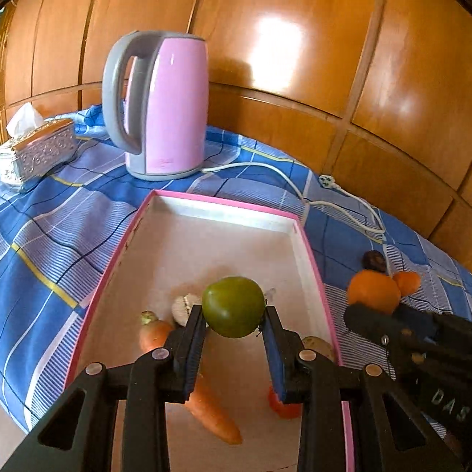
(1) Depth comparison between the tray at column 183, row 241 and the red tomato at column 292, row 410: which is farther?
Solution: The tray is further.
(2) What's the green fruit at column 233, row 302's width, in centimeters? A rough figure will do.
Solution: Something like 3 cm.
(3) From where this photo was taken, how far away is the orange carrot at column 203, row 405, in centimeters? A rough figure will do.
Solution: I'd estimate 11 cm.
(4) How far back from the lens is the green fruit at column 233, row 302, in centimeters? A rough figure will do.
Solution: Approximately 10 cm.
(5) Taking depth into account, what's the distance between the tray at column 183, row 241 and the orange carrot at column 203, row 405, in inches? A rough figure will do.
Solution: Straight line: 7 in.
